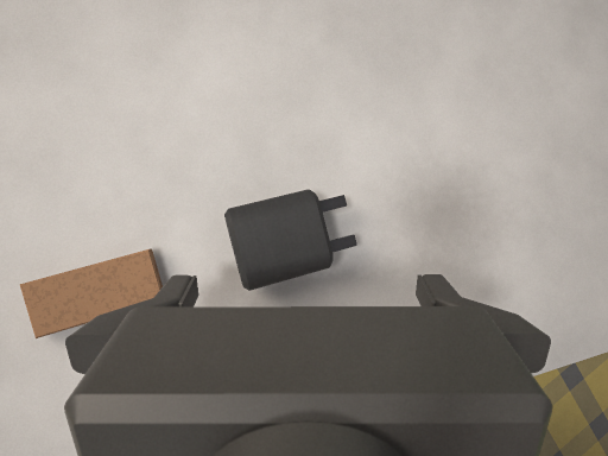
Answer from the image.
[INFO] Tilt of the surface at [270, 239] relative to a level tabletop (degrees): 0
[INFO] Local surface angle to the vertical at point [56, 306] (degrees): 90
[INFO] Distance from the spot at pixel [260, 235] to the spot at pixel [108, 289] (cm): 7.9
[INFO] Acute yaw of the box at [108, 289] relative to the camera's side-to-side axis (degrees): 16
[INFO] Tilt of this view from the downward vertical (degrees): 12
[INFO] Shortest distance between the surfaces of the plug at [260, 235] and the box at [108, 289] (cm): 3.9
